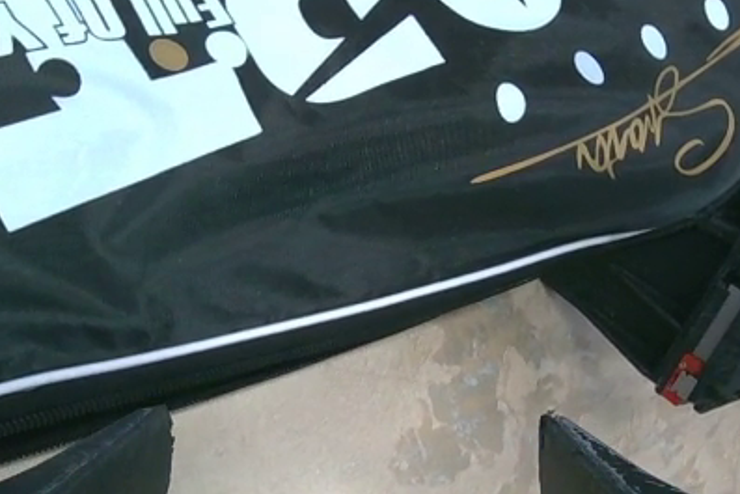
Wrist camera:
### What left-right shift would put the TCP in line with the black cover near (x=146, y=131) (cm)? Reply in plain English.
The lateral offset of the black cover near (x=146, y=131) from the gripper fingertips is 6.3 cm left.

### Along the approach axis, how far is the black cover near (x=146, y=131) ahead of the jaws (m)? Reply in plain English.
Ignoring sideways offset, the black cover near (x=146, y=131) is ahead of the fingertips along the gripper's axis by 0.098 m.

